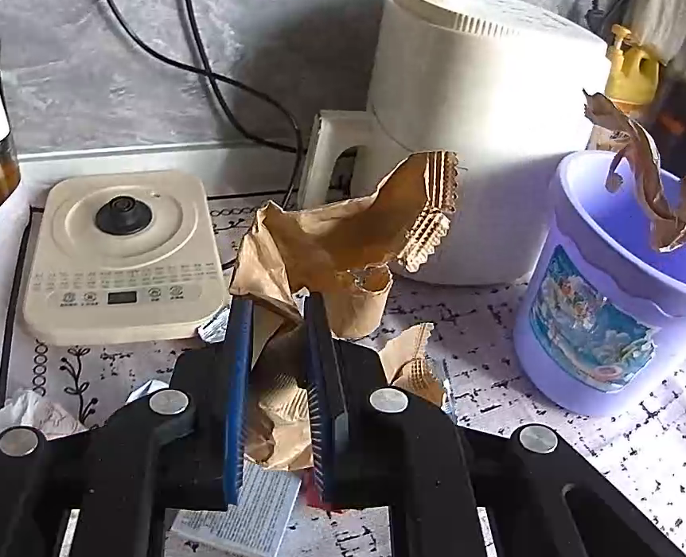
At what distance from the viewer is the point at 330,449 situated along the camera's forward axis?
75 mm

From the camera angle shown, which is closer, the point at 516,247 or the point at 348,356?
the point at 348,356

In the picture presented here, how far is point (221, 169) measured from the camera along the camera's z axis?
0.54 metres

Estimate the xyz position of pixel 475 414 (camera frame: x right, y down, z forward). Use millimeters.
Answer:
(108, 112, 376)

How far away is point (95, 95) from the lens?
0.43 meters

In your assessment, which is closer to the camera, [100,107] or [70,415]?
[70,415]

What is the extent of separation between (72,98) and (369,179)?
12.64 inches

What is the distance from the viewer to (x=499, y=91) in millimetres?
342

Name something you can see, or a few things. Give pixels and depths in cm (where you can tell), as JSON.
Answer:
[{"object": "white cooker", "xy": [481, 130], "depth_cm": 36.4}, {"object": "cream hotplate", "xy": [127, 258], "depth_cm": 40.2}, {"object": "crumpled brown paper bag", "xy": [338, 234], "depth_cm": 13.8}, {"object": "small printed packet", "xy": [243, 512]}, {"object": "purple bucket", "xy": [633, 290], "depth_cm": 27.5}]

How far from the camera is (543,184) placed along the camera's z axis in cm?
40.4

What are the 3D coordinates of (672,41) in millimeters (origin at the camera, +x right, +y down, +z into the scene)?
(535, -328, 574)

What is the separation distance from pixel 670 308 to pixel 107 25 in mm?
532

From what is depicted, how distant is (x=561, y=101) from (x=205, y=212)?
1.134ft

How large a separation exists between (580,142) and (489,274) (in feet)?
0.51

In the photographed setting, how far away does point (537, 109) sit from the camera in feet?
1.16

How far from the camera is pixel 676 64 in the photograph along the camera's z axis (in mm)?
623

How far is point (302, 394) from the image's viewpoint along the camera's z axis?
0.401 feet

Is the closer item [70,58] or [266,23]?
[70,58]
